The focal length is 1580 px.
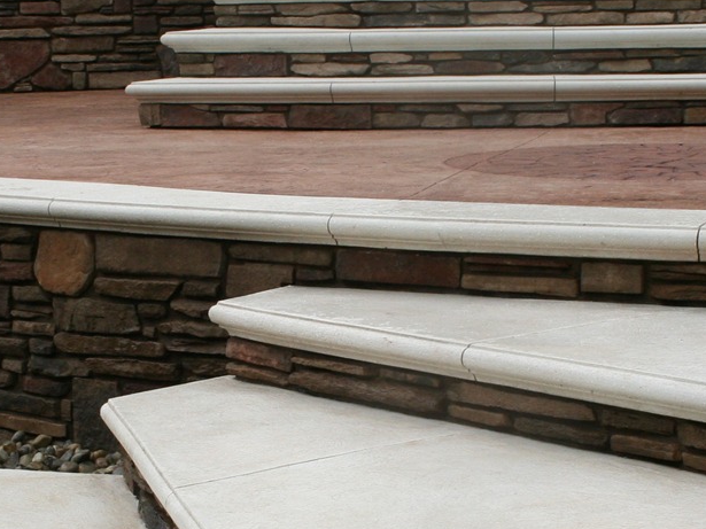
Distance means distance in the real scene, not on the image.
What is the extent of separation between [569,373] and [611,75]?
426 cm

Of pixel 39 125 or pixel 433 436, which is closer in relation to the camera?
pixel 433 436

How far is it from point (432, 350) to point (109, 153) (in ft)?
9.94

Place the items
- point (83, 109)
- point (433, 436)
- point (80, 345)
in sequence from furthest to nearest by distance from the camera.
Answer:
point (83, 109), point (80, 345), point (433, 436)

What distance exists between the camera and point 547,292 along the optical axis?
401cm

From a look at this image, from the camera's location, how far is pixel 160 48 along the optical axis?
10.00 meters

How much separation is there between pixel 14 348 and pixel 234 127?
2.72 m

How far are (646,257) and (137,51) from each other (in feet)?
22.2

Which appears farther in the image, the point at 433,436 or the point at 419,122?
the point at 419,122

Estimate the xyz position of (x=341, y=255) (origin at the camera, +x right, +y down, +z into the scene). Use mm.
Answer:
(-32, -24, 4263)

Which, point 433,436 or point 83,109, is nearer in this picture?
point 433,436

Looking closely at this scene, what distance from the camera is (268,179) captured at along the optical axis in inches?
210

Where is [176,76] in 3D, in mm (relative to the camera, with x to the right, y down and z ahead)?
(-994, -1054, 8883)

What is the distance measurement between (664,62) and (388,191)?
283cm

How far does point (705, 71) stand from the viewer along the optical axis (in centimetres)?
739

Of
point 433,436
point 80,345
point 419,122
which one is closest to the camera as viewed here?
point 433,436

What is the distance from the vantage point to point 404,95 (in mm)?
7250

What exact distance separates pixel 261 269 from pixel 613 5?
3860mm

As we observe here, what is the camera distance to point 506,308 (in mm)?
3909

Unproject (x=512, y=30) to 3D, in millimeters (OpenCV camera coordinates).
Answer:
(730, -1077, 7442)

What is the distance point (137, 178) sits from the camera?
5.33m

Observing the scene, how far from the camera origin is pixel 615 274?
3.92m

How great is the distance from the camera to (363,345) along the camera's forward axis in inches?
146
